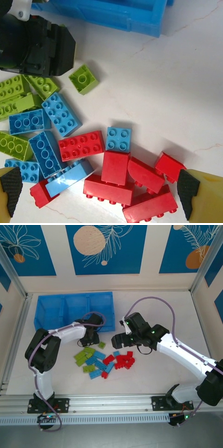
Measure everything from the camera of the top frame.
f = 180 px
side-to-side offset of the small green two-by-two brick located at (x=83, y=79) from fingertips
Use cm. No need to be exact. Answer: Left 2cm.
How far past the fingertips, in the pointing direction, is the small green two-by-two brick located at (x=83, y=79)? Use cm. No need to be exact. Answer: 20cm.
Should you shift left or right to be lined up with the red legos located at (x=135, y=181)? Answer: Right.
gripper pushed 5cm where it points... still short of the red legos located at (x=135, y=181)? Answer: Yes.
